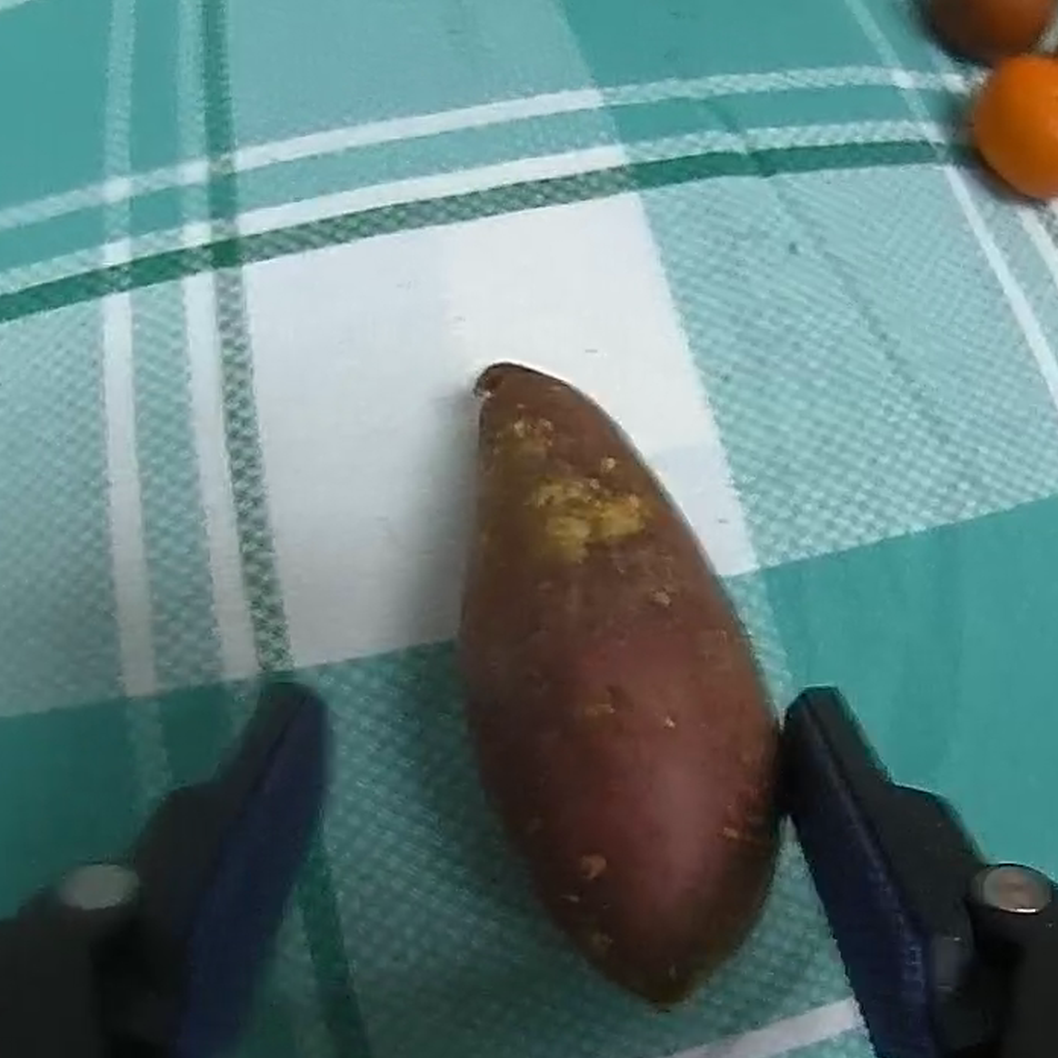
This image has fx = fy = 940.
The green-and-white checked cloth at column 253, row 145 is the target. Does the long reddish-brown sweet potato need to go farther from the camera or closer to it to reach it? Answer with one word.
farther

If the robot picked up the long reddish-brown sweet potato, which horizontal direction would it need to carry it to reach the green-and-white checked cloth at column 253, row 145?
left

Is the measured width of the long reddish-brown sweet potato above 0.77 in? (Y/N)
Y

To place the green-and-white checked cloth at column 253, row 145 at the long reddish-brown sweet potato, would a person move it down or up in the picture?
down

